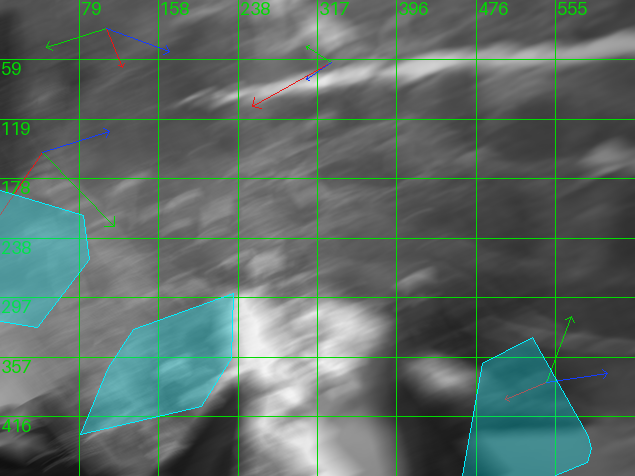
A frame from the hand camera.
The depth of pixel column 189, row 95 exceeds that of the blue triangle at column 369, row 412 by 1.8 inches.
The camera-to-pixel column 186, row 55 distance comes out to 5.2 inches.
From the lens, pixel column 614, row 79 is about 2.7 inches away.
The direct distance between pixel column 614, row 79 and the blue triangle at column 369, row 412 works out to 4.4 inches.
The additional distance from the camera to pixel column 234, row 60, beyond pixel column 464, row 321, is 0.9 inches.
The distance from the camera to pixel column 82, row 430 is 12.3 inches.
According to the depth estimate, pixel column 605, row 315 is 3.1 inches from the camera.
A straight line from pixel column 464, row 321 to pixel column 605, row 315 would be 1.5 inches long.
